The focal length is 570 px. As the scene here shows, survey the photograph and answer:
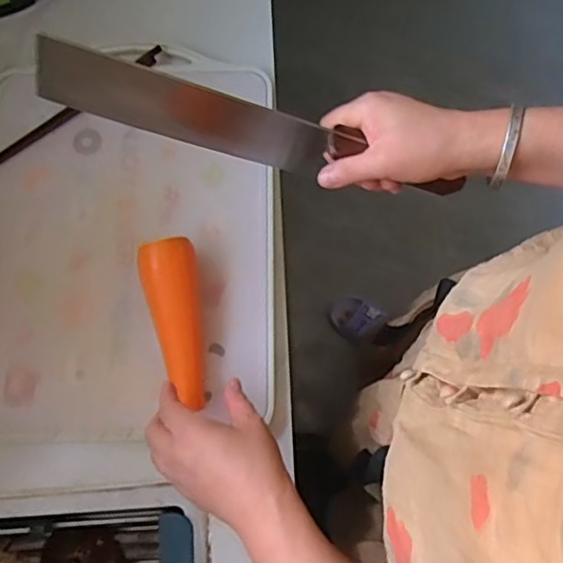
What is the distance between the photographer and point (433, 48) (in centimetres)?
155.3

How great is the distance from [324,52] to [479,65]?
17.48 inches

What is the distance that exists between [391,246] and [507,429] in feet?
3.967

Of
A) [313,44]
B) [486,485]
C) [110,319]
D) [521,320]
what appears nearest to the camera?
[486,485]

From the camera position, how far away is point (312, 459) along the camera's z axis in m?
1.283

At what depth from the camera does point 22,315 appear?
23.59 inches

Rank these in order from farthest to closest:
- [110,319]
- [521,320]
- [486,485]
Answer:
[110,319], [521,320], [486,485]

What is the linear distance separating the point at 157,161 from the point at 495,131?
368 mm

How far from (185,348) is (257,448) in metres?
0.149

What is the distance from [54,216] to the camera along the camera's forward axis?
2.045 feet

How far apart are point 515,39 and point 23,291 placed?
1.468 m

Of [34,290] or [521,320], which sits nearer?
[521,320]

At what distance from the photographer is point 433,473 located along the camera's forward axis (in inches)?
11.52

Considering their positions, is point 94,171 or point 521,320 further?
point 94,171

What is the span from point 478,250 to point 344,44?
2.161 ft

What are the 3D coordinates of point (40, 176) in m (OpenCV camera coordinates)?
(-0.265, -0.116, 0.631)

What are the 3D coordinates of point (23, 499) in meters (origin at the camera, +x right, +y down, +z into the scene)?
(-0.256, 0.216, 0.582)

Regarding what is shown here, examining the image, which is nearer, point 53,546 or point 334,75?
point 53,546

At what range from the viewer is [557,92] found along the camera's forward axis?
1557 millimetres

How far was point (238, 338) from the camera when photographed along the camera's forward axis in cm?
58.8

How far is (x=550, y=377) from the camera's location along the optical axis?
24.7 cm

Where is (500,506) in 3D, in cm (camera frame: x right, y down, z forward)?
(9.2, 9.4, 23.8)

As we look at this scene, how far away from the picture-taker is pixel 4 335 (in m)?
0.595
